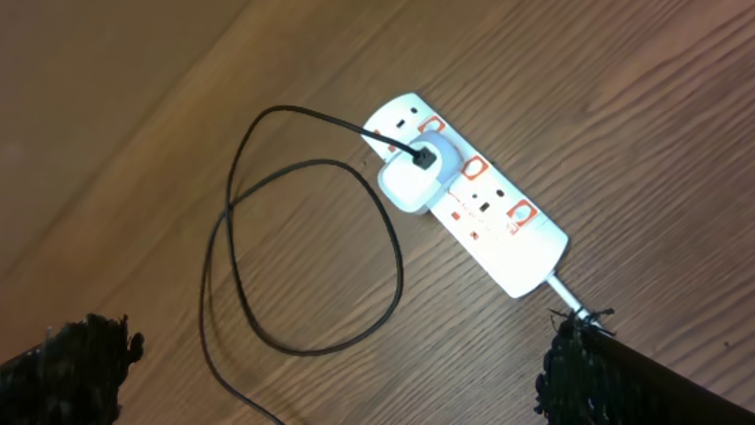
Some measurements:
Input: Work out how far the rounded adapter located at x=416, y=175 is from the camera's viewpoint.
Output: about 36.1 cm
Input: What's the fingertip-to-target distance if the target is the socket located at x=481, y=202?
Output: about 29.4 cm
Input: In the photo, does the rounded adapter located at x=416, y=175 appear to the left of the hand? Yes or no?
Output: no
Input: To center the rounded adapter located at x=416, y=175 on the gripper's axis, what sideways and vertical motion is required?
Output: right 6.0 cm, down 7.5 cm
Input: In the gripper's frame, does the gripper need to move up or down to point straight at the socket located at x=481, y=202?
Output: down
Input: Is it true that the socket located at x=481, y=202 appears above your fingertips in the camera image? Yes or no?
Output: yes
